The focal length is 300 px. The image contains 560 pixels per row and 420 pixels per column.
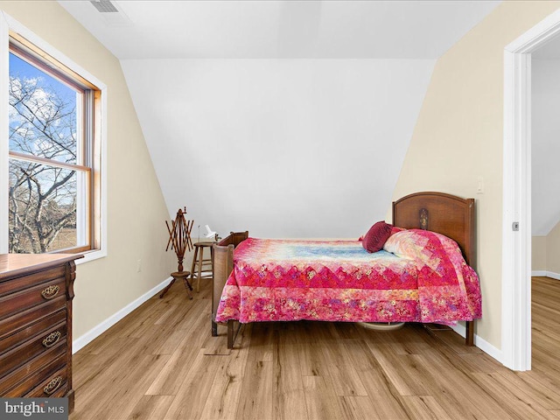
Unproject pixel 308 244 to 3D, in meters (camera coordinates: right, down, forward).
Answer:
(0.35, 0.42, 3.68)

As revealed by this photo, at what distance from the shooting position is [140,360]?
7.18 ft

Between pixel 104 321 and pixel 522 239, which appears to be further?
pixel 104 321

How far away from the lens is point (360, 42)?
2.76 meters

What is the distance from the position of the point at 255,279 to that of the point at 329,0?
2183 mm

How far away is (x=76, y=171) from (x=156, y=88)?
1.27 m

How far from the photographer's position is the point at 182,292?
3.94 metres

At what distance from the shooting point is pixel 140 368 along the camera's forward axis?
2070 millimetres

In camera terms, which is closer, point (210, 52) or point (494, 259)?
point (494, 259)

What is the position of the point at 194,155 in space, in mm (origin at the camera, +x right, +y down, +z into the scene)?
(-1084, -695, 3812)

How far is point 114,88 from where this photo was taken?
2977mm

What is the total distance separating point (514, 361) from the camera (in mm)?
2066

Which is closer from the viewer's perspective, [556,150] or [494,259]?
[494,259]

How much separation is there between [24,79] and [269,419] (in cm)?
270

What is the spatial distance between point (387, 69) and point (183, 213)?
9.69 ft

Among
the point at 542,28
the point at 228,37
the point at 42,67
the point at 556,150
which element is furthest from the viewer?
the point at 556,150

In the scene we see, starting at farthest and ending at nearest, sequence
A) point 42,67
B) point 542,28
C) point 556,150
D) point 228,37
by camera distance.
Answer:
point 556,150
point 228,37
point 42,67
point 542,28

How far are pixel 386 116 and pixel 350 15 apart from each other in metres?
1.41

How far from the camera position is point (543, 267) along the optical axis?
4695mm

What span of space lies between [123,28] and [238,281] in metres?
2.34

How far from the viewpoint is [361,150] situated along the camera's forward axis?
3.79 m

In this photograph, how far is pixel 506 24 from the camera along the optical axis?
2.18 metres

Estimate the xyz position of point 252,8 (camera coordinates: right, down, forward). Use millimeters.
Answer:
(-209, -1533, 2279)
